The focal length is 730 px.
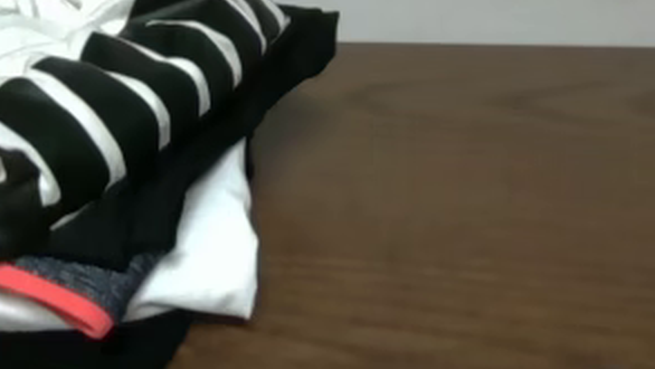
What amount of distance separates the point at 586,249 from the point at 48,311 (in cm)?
27.6

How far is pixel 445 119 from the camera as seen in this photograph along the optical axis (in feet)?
1.684

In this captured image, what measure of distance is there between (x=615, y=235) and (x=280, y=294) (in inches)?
7.42

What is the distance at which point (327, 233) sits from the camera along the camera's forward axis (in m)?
0.399

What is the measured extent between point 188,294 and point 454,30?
15.42 inches

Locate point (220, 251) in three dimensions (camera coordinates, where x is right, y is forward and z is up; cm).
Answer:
(-4.6, 30.6, -2.8)

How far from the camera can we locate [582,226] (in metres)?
0.419

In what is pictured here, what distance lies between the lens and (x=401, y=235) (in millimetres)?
402

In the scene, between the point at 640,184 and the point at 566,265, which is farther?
the point at 640,184

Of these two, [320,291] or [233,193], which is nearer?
[233,193]

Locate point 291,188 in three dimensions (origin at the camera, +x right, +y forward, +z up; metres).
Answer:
(-0.023, 0.432, -0.002)

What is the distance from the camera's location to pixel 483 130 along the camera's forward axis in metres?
0.501

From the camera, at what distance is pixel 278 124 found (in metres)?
0.495

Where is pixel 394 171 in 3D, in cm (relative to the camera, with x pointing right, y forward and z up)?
(3.9, 45.5, 0.9)

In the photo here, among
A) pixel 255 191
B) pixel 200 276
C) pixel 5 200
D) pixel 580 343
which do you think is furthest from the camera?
pixel 255 191

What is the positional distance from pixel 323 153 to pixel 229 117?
13.9 centimetres

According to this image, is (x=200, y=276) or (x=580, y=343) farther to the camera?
(x=580, y=343)

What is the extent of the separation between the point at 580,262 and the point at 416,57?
0.256 metres

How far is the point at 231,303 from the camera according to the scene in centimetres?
30.9

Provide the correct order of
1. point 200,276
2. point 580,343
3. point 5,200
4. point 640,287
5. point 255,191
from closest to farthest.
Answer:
point 5,200, point 200,276, point 580,343, point 640,287, point 255,191

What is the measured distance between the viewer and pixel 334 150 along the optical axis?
0.471m

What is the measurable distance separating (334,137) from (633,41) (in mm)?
298

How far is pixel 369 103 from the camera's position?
0.527 metres
